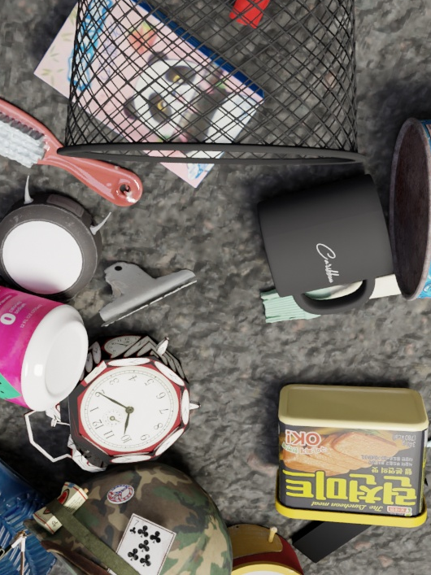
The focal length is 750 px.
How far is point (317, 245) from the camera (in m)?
0.550
